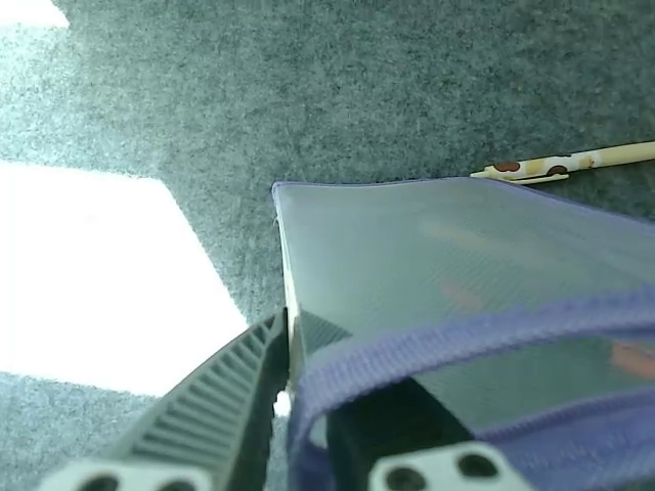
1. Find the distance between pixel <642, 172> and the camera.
28.7 cm
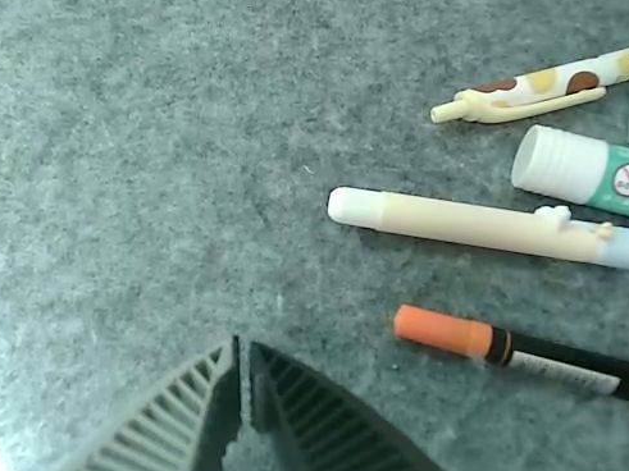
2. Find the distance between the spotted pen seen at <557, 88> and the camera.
19.8 cm
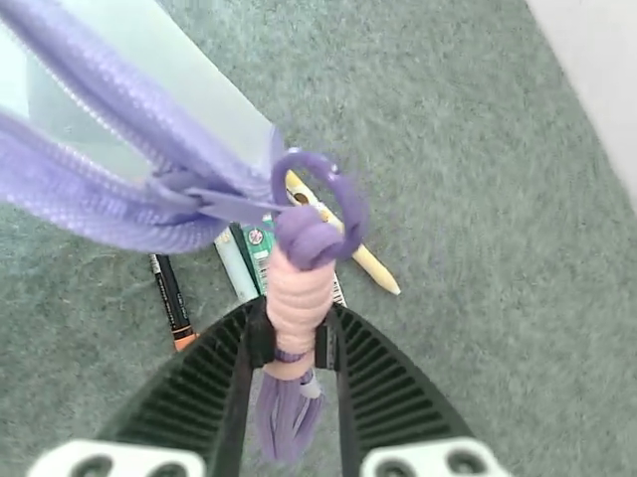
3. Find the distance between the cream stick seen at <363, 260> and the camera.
30.7 cm
